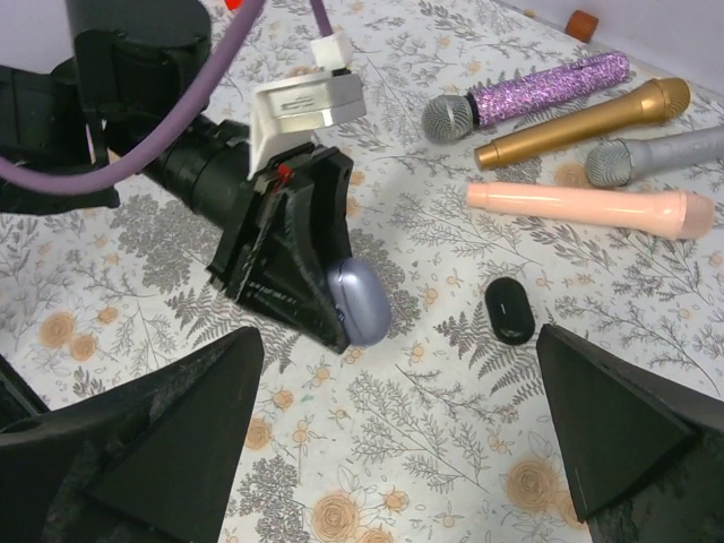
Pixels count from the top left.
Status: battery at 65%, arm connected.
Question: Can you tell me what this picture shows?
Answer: A black robotic gripper holds a smooth silvery-lilac oval object over a floral-patterned cloth, with several microphones and a small black oval object lying nearby.

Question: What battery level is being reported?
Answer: 65%

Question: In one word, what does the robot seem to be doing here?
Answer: Grasping

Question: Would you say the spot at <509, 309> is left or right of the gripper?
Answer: Confirmed: right.

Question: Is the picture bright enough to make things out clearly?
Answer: Yes, the scene is evenly lit and the objects are easy to make out.

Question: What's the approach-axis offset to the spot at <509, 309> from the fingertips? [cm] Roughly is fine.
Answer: 19 centimeters or so.

